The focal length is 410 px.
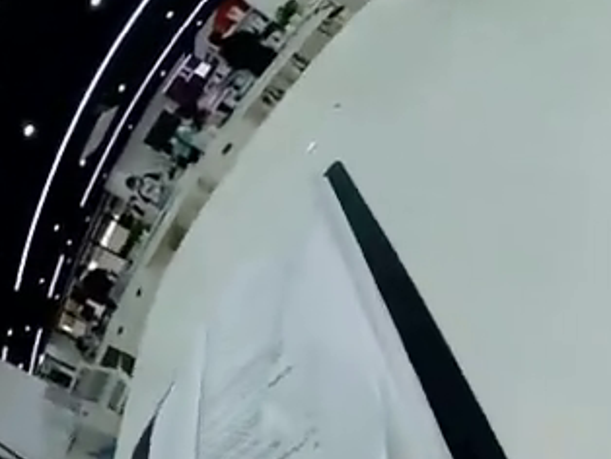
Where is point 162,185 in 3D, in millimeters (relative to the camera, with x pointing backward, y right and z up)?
(-5891, -2118, 721)

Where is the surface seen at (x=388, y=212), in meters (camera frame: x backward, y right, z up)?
(-0.236, 0.047, 0.010)

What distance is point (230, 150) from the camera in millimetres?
2369

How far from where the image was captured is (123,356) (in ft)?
9.743

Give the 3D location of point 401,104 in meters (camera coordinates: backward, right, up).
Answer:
(-0.320, 0.075, 0.105)

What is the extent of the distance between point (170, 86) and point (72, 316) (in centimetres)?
324.6

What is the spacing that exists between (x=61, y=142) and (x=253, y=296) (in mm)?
5473

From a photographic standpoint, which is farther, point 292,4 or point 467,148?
point 292,4

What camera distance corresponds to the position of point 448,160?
21.4cm

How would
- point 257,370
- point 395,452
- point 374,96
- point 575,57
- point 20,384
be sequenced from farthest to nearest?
point 20,384, point 374,96, point 257,370, point 575,57, point 395,452

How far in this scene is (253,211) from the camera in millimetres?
537

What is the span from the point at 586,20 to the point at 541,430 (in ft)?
0.736

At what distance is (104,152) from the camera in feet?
19.333

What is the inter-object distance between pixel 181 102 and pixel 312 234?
5.115 meters

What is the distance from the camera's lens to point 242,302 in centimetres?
34.0

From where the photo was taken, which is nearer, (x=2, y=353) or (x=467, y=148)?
(x=467, y=148)

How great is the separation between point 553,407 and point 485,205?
9.7 centimetres

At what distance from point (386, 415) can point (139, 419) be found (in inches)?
21.91

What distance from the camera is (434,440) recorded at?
11.5 cm

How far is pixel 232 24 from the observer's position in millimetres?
5840

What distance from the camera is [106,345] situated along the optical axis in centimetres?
293.6

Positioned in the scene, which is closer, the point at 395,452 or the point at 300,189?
the point at 395,452

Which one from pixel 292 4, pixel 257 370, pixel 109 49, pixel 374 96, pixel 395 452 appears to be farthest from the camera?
pixel 292 4
